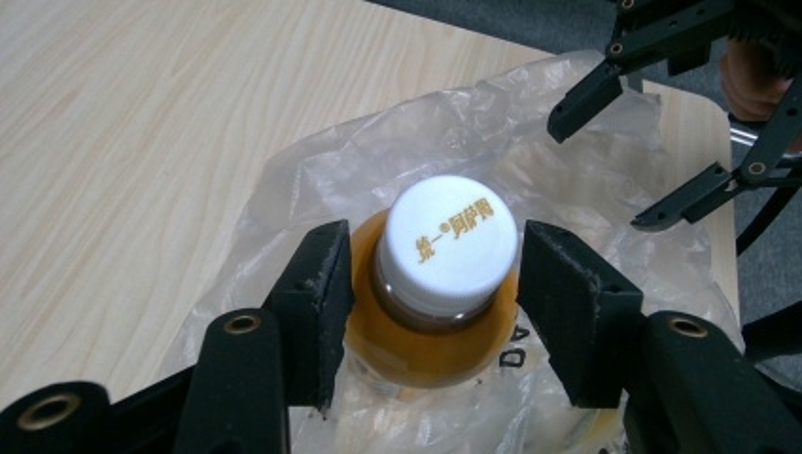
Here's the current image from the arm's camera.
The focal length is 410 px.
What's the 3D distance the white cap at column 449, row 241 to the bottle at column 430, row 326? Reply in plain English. Approximately 2.1 centimetres.
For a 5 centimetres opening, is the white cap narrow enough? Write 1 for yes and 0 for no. 1
